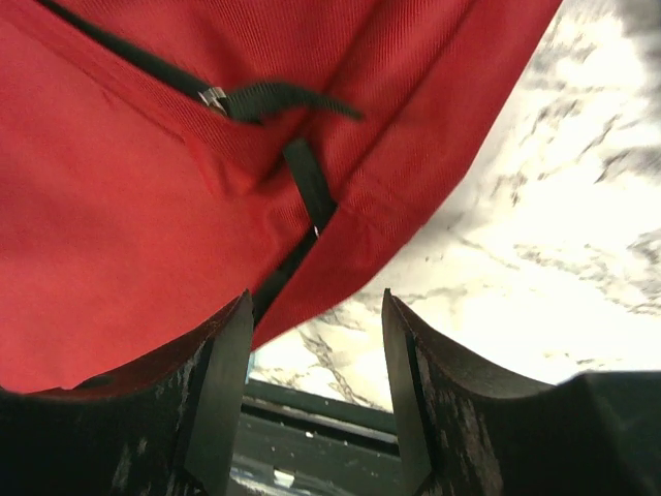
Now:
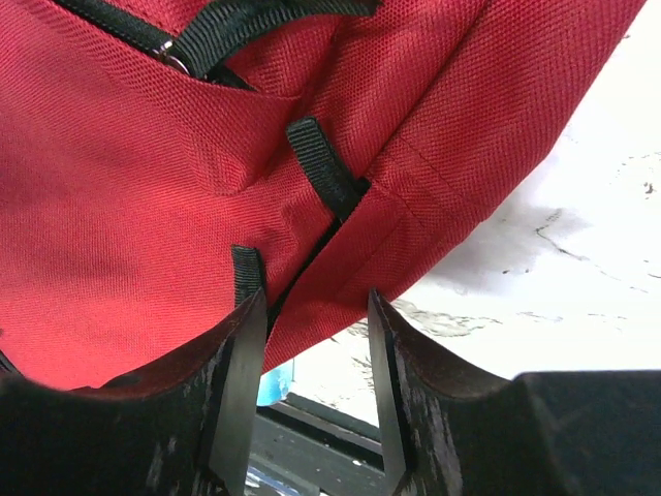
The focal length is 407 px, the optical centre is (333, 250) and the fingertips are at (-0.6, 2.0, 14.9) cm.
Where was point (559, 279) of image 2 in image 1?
[463, 263]
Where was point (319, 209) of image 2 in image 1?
[301, 214]
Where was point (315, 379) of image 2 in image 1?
[271, 362]
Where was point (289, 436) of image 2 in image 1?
[246, 421]
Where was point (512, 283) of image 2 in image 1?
[432, 267]
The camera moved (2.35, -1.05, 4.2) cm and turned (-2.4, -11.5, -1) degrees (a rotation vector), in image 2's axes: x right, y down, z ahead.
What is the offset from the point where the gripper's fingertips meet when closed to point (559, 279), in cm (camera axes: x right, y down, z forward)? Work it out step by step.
Match in image 1: (463, 263)
Lens distortion: small
With the camera's turn undone = (463, 263) rotated by (2.4, 11.5, 1) degrees = (560, 250)
Parallax in y = 250 - 279 = -29 px
Pixels from centre = 250 - 250 = 0 px
Depth = (focal length * move down - pixels from centre * move ahead) / parallax = (407 * (-1.05) - 0 * 4.2) / (-29) = (-427.35 - 0) / (-29) = -427.35 / (-29) = 14.7 cm
Right of the camera = (x - centre x) * depth / focal length = (559 - 333) * 14.7 / 407 = 8.2 cm
Down from the camera = (y - centre y) * depth / focal length = (279 - 250) * 14.7 / 407 = 1.0 cm
Offset = (right, down, depth) - fingertips = (8.2, 1.0, 14.7) - (-0.6, 2.0, 14.9) = (8.8, -1.0, -0.2) cm
Is that point where the fingertips would close? no
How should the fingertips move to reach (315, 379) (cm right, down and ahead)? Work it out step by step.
Match in image 1: (271, 362)
Lens distortion: small
With the camera's turn undone = (271, 362) rotated by (2.4, 11.5, 1) degrees = (352, 342)
Parallax in x = 352 - 315 = 37 px
Pixels from centre = 352 - 333 = 19 px
Depth = (focal length * move right - pixels from centre * move ahead) / parallax = (407 * 2.35 - 19 * 4.2) / 37 = (956.45 - 79.8) / 37 = 876.65 / 37 = 23.7 cm
Right of the camera = (x - centre x) * depth / focal length = (315 - 333) * 23.7 / 407 = -1.0 cm
Down from the camera = (y - centre y) * depth / focal length = (379 - 250) * 23.7 / 407 = 7.5 cm
Offset = (right, down, depth) - fingertips = (-1.0, 7.5, 23.7) - (-0.6, 2.0, 14.9) = (-0.4, 5.5, 8.8) cm
Is that point where the fingertips would close? no
